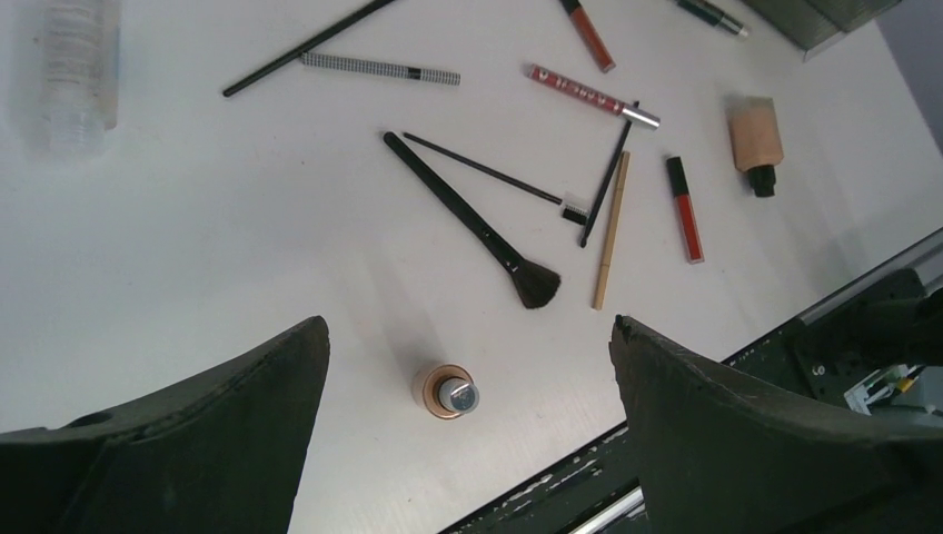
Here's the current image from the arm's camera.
1. Suppose the wrist-camera picture is spun 180 degrees. Of the black brush located at (x=535, y=280) or the wooden pencil located at (x=623, y=158), which ends up closer to the image's bottom?
The wooden pencil
2. Suppose the thin brush located at (x=574, y=214) was the goal and the gripper had been traveling to the right as the camera sees it. Has it overshot or stopped short?
Stopped short
3. Gust hitting the wooden pencil located at (x=623, y=158) on its outward-facing side: would it move right or left in the photo?
Left
